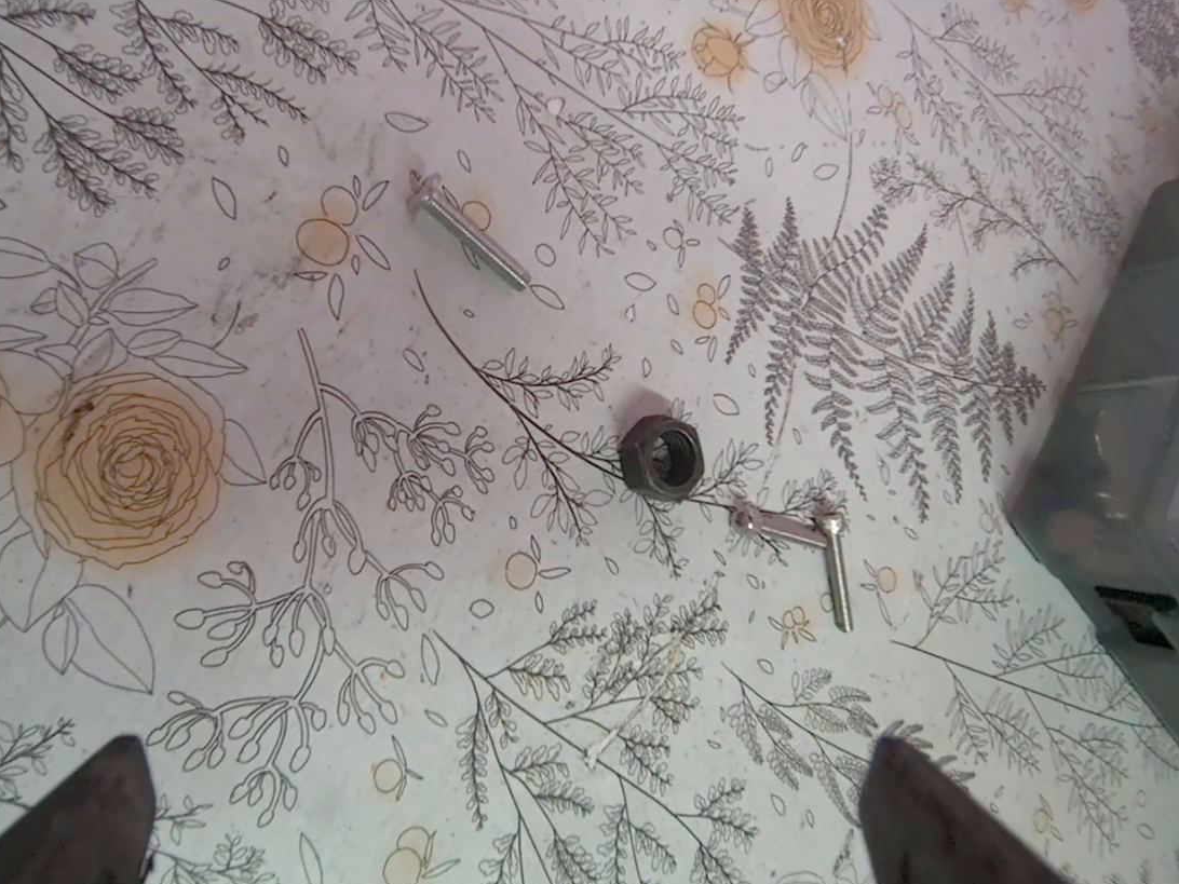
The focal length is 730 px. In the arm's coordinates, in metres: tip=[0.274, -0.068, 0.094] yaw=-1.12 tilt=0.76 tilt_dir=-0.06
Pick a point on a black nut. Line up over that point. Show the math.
Black nut: at (660, 449)
Where the gripper would land: (365, 641)
Gap right in the image ≈ 0.082 m
Gap up in the image ≈ 0.043 m
Image right, in the arm's axes = (cos(yaw), sin(yaw)) = (cos(-1.12), sin(-1.12)) = (0.436, -0.900)
Image up, in the arm's axes = (-sin(yaw), cos(yaw)) = (0.900, 0.436)
Move = gap right * image right + gap up * image up = 0.082 * (0.436, -0.900) + 0.043 * (0.900, 0.436) = (0.074, -0.055) m
Target = tip + move = (0.274, -0.068) + (0.074, -0.055) = (0.348, -0.123) m
Length of the move = sqrt(0.074^2 + (-0.055)^2) = 0.092 m
Already lined up (within 0.02 m)? 0.092 >= 0.02, so no
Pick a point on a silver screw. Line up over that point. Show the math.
Silver screw: at (429, 198)
Where the gripper would land: (365, 641)
Gap right in the image ≈ 0.012 m
Gap up in the image ≈ 0.103 m
Image right, in the arm's axes = (cos(yaw), sin(yaw)) = (cos(-1.12), sin(-1.12)) = (0.436, -0.900)
Image up, in the arm's axes = (-sin(yaw), cos(yaw)) = (0.900, 0.436)
Move = gap right * image right + gap up * image up = 0.012 * (0.436, -0.900) + 0.103 * (0.900, 0.436) = (0.098, 0.034) m
Target = tip + move = (0.274, -0.068) + (0.098, 0.034) = (0.372, -0.034) m
Length of the move = sqrt(0.098^2 + 0.034^2) = 0.104 m
Already lined up (within 0.02 m)? 0.104 >= 0.02, so no
